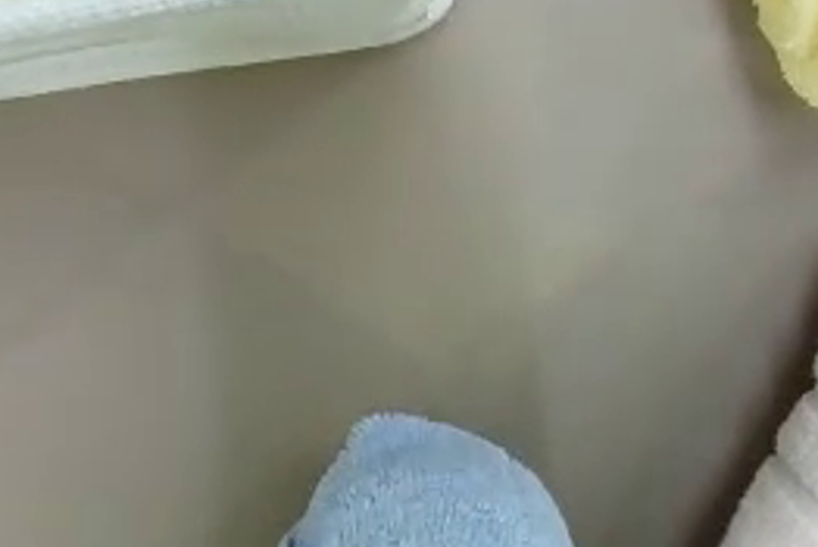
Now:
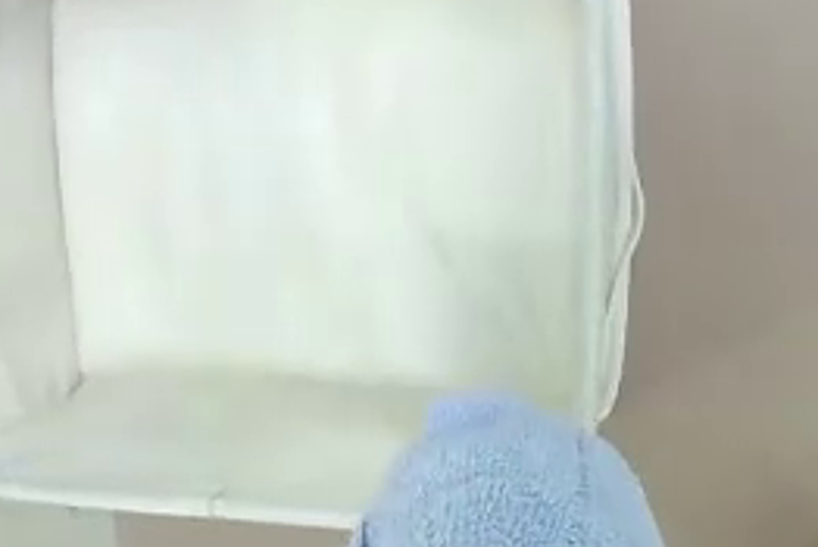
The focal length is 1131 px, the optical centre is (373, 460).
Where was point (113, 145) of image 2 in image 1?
out of view
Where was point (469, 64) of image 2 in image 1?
out of view
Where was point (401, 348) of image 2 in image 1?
out of view
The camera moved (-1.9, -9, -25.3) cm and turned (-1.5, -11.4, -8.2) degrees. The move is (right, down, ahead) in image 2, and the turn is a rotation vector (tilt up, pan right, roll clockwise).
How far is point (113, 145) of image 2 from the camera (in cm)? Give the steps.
In image 1: out of view, so can't triangulate
Depth by eye ≈ 51.7 cm
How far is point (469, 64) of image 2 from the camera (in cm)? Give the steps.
In image 1: out of view, so can't triangulate
Depth by eye ≈ 46.7 cm
